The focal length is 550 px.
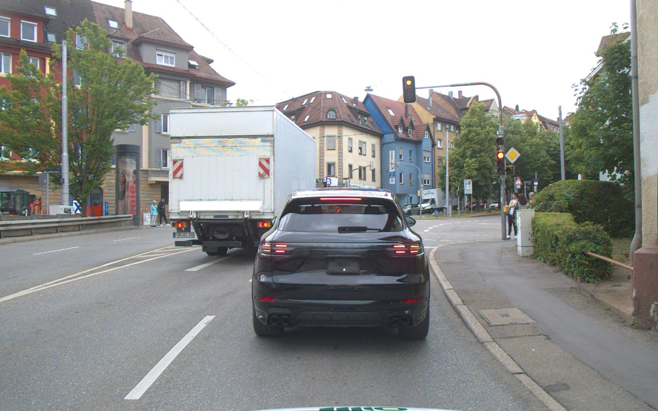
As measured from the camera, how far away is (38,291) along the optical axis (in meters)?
9.09

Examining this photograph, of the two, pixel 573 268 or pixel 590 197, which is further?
pixel 590 197

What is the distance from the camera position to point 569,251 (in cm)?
934

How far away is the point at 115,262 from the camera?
13.5 meters

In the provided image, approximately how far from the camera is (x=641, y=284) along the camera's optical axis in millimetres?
6279

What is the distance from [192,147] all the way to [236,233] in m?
2.18

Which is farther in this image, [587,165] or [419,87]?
[419,87]

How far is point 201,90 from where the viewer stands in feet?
186

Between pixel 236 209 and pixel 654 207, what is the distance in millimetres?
8646

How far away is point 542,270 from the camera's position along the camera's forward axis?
411 inches

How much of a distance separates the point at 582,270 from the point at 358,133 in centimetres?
6526

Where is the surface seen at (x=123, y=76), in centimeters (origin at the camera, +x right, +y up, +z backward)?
(-1115, 635, -2925)

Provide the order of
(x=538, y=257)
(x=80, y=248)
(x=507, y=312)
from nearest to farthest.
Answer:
(x=507, y=312) → (x=538, y=257) → (x=80, y=248)

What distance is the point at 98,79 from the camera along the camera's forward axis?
27.3 m

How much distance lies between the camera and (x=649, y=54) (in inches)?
252

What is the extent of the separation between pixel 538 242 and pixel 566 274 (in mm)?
2660

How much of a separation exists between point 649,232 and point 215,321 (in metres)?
5.28

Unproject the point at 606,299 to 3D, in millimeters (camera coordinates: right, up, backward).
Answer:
(3589, -1221, -7301)

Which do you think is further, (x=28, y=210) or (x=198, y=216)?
(x=28, y=210)

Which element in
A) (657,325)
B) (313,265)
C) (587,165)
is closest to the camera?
(313,265)

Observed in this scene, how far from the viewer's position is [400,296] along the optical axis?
18.0ft

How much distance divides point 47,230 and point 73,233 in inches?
67.6

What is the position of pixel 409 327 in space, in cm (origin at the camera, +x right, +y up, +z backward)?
(77, -122, -564)
